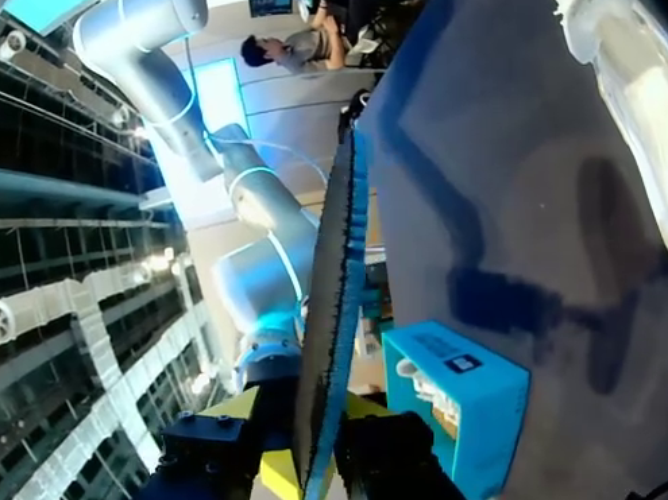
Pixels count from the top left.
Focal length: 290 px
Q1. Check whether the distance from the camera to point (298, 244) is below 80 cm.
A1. Yes

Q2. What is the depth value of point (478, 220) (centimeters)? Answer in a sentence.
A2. That's 45.1 cm.

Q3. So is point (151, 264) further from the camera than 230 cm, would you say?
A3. Yes

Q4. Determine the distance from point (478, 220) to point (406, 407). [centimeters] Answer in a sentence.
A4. They're about 53.4 cm apart.

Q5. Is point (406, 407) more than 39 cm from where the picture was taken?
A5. Yes

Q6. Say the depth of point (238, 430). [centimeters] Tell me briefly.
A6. Around 6.9 cm.

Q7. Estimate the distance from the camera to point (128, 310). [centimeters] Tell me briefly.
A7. Roughly 474.5 cm.

